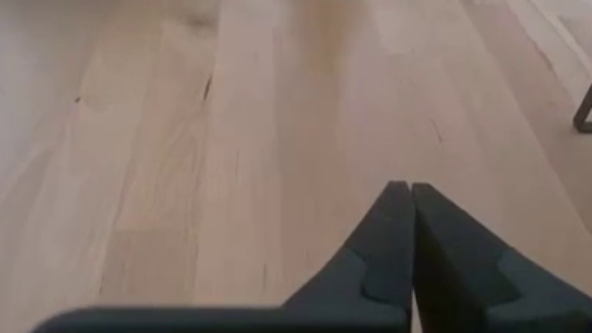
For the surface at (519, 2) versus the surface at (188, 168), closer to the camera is the surface at (188, 168).
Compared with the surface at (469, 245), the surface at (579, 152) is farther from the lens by 25.8 cm.
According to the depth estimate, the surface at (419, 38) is 42.5 cm from the camera.
